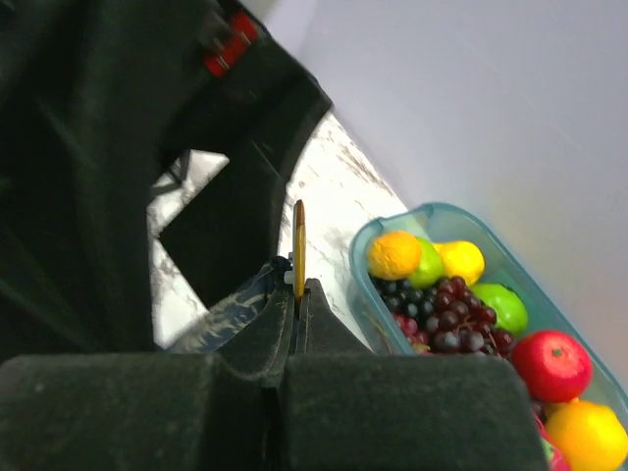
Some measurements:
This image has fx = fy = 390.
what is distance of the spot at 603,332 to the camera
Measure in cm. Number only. 45.7
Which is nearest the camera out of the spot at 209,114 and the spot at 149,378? spot at 149,378
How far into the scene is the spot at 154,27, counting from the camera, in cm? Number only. 7.6
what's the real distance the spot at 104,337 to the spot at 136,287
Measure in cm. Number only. 1.5
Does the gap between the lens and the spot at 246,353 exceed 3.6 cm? yes
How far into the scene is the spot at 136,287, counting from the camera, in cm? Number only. 9.1
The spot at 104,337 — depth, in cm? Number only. 9.1
